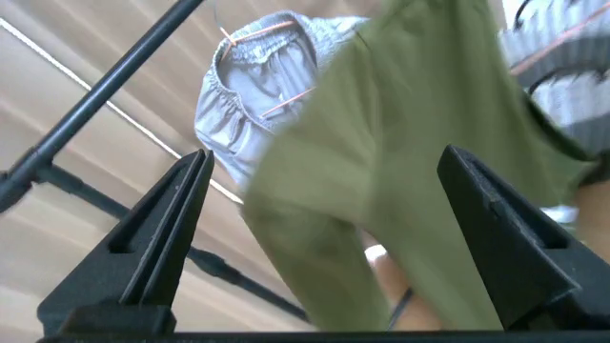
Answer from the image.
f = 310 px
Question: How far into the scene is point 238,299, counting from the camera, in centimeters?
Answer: Around 94 centimeters

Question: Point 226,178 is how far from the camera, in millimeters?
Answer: Around 858 millimeters

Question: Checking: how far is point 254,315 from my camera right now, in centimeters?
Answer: Around 99 centimeters

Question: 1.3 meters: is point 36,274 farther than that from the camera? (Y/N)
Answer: N

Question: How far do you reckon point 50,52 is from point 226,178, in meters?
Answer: Around 0.46 meters

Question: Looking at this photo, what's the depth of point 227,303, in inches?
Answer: Around 36 inches

